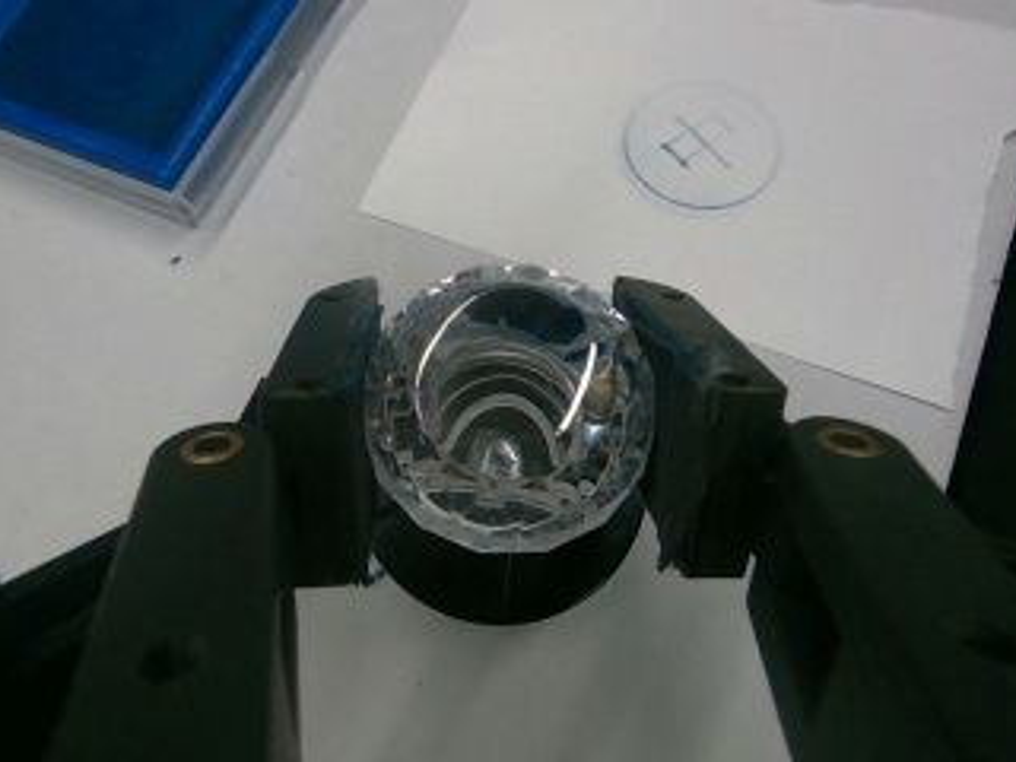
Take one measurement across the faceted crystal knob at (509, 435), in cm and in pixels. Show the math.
True size ≈ 4.0 cm
Endpoints: (509, 268), (509, 550)
Size in pixels = 550 - 268 = 282 px
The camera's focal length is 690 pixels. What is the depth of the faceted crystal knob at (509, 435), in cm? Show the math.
Depth = focal length * true size / size in pixels = 690 * 4.0 / 282 = 9.8 cm
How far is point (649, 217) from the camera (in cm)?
17.2
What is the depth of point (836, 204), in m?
0.168
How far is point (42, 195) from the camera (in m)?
0.189
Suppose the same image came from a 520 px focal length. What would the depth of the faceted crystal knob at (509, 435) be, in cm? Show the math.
Depth = focal length * true size / size in pixels = 520 * 4.0 / 282 = 7.4 cm
